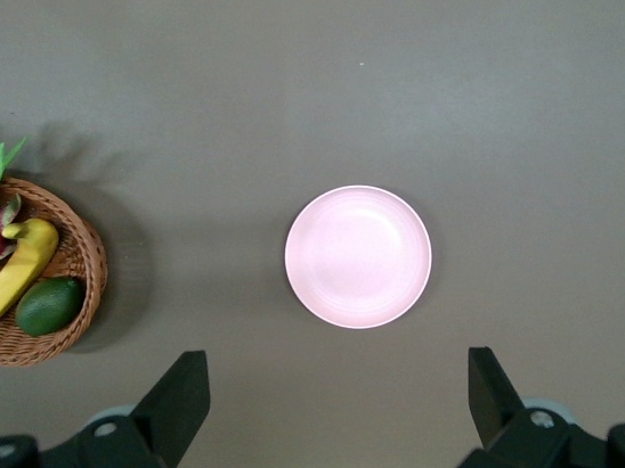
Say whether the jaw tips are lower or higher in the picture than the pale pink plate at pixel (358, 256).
Lower.
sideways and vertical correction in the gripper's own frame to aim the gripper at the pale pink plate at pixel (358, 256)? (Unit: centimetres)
Right by 0.3 centimeters, down by 7.4 centimeters.
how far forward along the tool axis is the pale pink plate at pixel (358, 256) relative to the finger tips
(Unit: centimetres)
43.8 centimeters.
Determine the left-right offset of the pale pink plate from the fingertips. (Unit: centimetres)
Right by 0.3 centimeters.
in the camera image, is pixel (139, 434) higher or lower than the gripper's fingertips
Lower.
